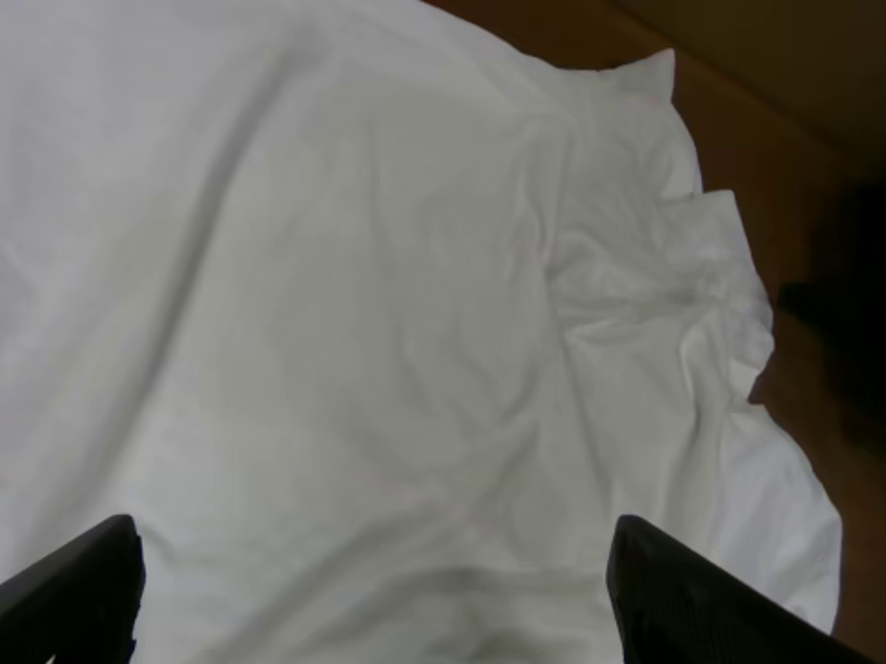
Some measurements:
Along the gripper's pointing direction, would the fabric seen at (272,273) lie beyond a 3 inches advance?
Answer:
yep
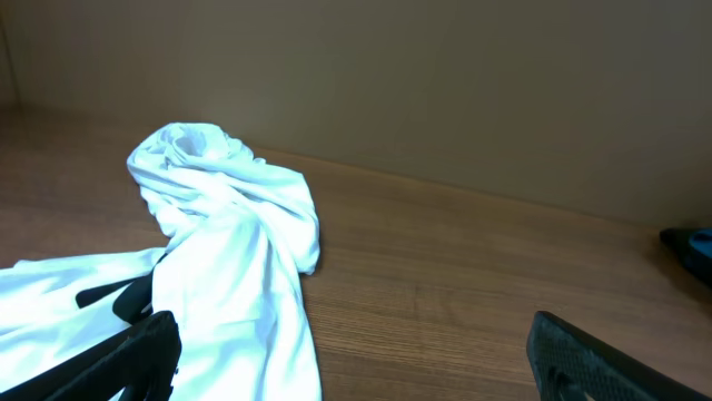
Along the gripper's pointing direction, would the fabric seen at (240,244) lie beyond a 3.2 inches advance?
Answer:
yep
